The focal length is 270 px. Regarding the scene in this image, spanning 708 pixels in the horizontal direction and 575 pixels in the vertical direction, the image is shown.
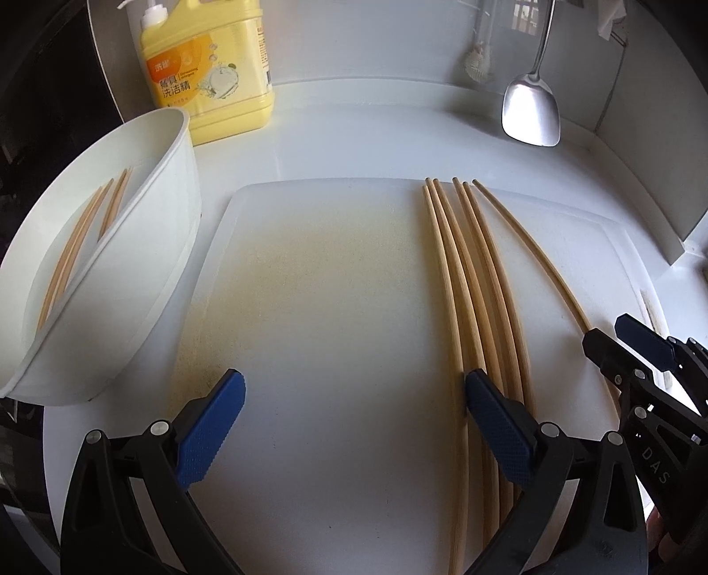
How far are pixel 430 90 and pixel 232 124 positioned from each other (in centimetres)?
25.6

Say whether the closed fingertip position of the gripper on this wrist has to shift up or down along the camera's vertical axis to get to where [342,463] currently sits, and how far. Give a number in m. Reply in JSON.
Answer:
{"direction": "down", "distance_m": 0.035}

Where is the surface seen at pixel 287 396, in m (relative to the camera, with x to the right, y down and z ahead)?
(-0.030, 0.045, 0.113)

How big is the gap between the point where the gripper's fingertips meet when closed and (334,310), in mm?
29

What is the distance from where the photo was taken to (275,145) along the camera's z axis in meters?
0.236

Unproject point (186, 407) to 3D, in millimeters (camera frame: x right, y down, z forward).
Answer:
(-58, 39, 75)

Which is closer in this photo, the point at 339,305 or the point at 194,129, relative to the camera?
the point at 339,305

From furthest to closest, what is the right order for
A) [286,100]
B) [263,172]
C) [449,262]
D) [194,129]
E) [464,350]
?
[286,100]
[194,129]
[263,172]
[449,262]
[464,350]

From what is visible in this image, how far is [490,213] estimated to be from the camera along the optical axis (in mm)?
169

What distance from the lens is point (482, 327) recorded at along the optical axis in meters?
0.123

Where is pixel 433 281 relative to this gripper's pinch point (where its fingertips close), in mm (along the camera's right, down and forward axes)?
(43, -42, 10)

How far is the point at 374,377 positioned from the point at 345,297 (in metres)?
0.042

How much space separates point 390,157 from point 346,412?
0.209m

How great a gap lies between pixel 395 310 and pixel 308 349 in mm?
46

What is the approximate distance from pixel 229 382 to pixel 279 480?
48 millimetres

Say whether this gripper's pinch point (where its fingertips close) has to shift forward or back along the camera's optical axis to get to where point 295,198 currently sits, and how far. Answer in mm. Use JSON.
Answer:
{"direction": "forward", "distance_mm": 45}

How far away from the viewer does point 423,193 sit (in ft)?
0.580

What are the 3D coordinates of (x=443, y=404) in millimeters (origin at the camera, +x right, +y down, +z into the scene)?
(39, 48, 109)

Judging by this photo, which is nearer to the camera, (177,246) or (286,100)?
(177,246)

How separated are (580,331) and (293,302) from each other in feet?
0.562

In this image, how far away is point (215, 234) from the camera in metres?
0.163

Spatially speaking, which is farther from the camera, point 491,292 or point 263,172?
point 263,172

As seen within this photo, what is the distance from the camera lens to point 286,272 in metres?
0.145

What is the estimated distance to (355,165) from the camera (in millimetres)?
212

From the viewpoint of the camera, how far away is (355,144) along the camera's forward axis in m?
0.231

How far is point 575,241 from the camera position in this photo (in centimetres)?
16.0

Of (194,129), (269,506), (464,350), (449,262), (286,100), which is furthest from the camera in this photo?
(286,100)
